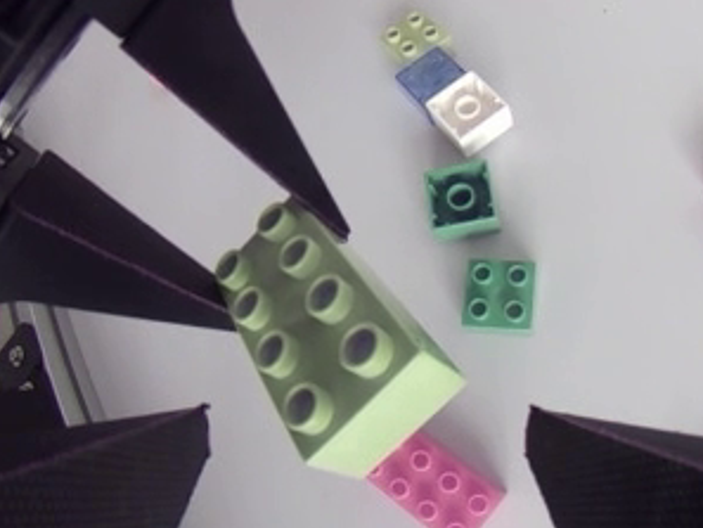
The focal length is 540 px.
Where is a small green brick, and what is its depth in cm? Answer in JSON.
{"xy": [502, 278], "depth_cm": 23.6}
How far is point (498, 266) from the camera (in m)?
0.238
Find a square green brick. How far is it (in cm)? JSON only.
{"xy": [360, 377], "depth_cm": 9.7}
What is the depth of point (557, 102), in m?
0.268
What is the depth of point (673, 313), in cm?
22.2
